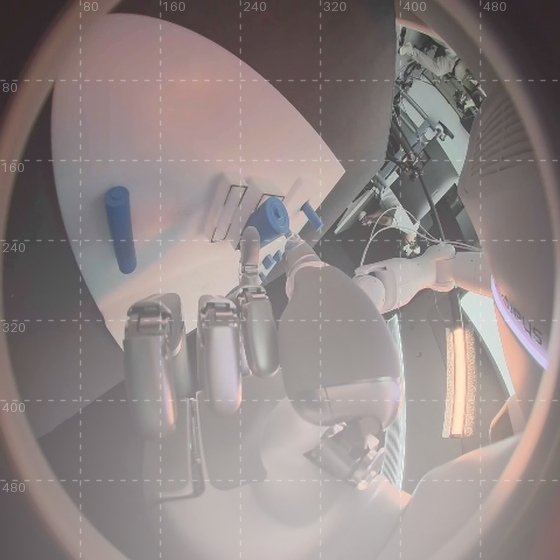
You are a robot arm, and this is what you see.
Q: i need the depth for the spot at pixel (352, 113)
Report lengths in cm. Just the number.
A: 15.0
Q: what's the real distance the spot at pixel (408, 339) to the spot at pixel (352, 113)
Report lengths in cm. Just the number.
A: 284.9
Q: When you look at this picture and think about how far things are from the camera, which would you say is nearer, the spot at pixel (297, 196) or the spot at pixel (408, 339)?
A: spot at pixel (297, 196)
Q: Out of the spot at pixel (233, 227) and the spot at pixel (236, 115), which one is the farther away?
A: spot at pixel (233, 227)
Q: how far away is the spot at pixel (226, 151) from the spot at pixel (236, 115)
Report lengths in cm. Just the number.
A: 2.3
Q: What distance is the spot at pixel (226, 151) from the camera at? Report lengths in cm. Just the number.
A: 9.4
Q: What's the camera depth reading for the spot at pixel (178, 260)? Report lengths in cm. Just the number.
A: 14.0
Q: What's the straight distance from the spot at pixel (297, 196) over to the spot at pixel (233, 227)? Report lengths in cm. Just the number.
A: 10.8
